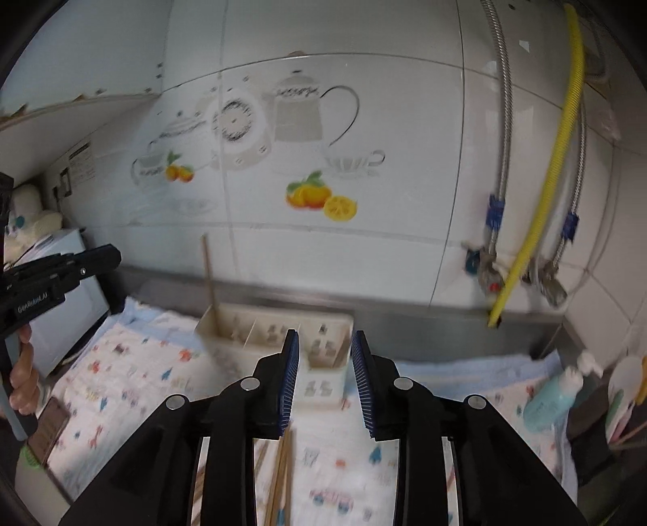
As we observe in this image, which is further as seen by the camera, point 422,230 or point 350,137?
point 422,230

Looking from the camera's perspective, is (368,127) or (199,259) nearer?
(368,127)

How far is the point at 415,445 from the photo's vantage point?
1.98 inches

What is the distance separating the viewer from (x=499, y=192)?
23.5 centimetres

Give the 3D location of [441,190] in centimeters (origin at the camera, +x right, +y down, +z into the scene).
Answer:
(15.5, -11.1, 28.7)

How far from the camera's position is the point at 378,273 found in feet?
1.216

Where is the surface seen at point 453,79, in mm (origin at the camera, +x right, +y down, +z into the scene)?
(163, -243, 204)

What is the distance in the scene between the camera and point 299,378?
0.289 m

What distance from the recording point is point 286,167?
0.313 metres

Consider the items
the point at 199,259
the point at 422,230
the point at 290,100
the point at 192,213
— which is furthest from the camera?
the point at 199,259

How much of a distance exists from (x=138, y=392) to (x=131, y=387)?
2.3cm

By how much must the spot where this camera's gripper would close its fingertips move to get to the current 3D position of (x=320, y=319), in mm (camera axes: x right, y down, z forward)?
(-4, 20, 185)

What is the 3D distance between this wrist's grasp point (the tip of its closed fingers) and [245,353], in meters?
0.178

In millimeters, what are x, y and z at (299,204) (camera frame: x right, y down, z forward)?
(-33, -98, 339)

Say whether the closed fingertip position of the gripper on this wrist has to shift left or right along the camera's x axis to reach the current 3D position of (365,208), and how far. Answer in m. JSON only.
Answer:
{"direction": "right", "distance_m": 0.057}

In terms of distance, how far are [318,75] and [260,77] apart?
0.261 ft

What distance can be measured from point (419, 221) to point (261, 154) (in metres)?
0.236

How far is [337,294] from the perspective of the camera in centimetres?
40.4

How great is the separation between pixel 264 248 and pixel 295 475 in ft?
1.112

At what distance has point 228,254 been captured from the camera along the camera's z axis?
0.408 meters

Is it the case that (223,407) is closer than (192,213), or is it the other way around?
(223,407)

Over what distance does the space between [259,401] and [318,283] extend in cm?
33.2

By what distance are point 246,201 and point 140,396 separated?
389 millimetres

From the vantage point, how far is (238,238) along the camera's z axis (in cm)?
38.6

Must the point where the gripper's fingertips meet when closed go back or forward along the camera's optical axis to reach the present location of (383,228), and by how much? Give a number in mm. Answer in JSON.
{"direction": "forward", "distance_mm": 204}

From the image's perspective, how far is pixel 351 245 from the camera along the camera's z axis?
1.166 ft

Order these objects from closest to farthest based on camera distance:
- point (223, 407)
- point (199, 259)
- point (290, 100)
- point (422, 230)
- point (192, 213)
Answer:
1. point (223, 407)
2. point (290, 100)
3. point (422, 230)
4. point (192, 213)
5. point (199, 259)
